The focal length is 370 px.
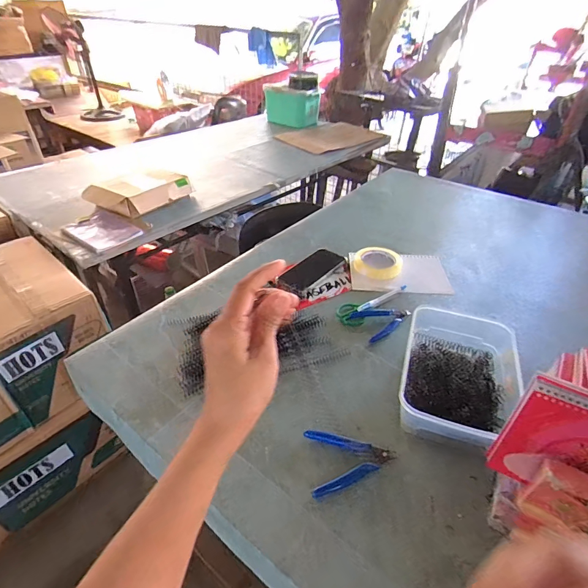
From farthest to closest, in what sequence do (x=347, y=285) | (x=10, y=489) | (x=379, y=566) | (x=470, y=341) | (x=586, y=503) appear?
(x=10, y=489)
(x=347, y=285)
(x=470, y=341)
(x=379, y=566)
(x=586, y=503)

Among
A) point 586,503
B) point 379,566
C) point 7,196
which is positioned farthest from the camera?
point 7,196

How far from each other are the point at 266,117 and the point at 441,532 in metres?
2.454

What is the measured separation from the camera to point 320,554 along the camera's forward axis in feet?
1.359

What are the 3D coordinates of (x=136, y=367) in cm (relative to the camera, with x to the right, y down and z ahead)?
(-26.5, 12.3, 62.5)

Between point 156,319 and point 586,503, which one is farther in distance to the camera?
point 156,319

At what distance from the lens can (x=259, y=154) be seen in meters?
1.916

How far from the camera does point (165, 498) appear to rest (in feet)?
0.863

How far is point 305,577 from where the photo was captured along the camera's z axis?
1.302ft

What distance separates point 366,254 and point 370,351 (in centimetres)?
29.8

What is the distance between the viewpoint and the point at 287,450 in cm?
50.6

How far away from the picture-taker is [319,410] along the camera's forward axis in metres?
0.561

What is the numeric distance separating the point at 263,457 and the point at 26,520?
98.1 cm

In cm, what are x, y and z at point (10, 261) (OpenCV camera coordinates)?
(-83.1, -9.6, 108.4)

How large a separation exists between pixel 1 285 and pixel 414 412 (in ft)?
3.488

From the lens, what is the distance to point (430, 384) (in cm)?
55.6

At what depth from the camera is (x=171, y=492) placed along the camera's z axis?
10.42 inches

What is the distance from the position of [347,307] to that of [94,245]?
81.1 cm

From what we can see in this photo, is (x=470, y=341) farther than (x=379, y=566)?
Yes

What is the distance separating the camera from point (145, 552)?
0.253 metres

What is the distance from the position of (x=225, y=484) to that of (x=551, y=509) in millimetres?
377

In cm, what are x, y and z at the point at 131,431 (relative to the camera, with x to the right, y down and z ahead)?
(-23.5, 19.8, 53.4)

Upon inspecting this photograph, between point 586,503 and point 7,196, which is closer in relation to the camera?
point 586,503
